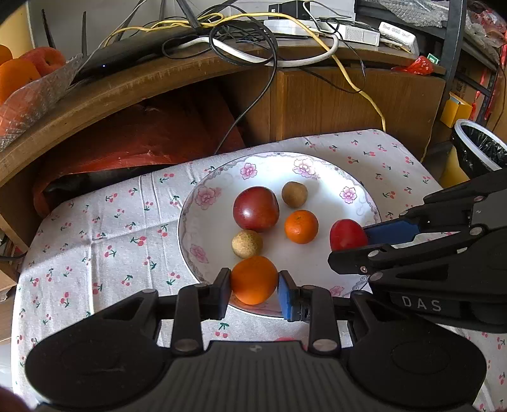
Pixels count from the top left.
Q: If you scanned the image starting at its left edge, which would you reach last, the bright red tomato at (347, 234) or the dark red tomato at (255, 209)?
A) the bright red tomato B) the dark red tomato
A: A
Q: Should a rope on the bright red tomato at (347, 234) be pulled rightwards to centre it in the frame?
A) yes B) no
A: B
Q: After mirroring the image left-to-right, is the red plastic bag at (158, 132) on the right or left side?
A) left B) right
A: B
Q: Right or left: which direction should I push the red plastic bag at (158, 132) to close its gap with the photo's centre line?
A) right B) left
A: A
